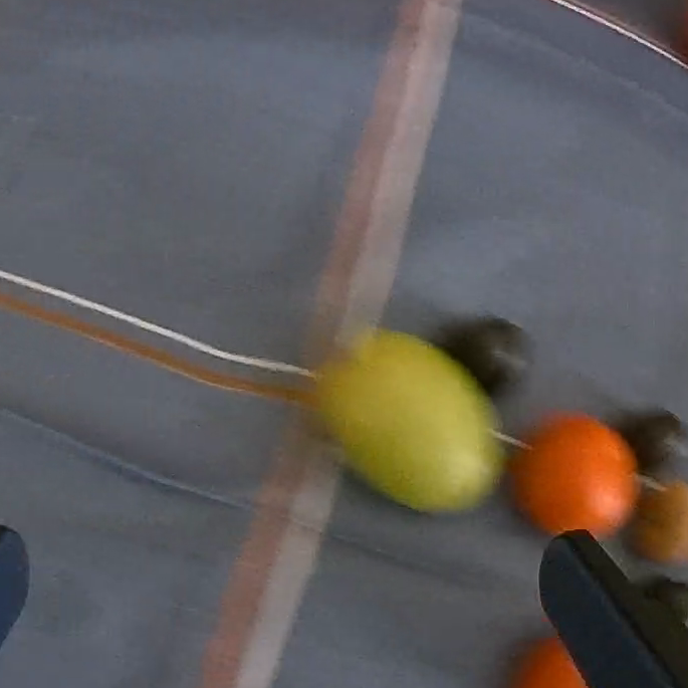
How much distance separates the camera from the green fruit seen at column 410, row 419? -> 14.7 cm
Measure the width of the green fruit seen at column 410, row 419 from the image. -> 3.8 cm
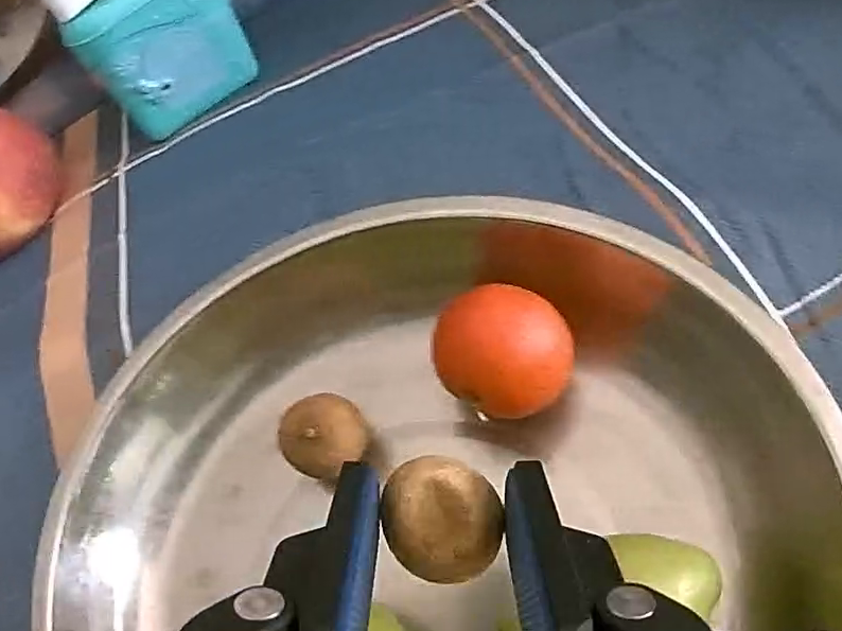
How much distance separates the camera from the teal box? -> 26.0 cm
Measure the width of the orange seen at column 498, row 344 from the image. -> 3.7 cm
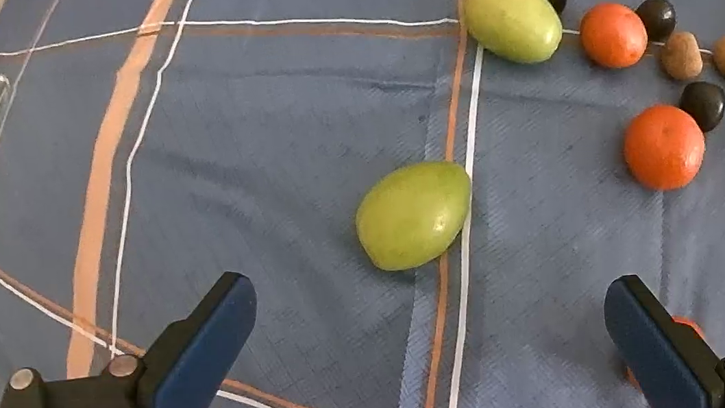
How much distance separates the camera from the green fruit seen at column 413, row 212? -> 15.8 cm
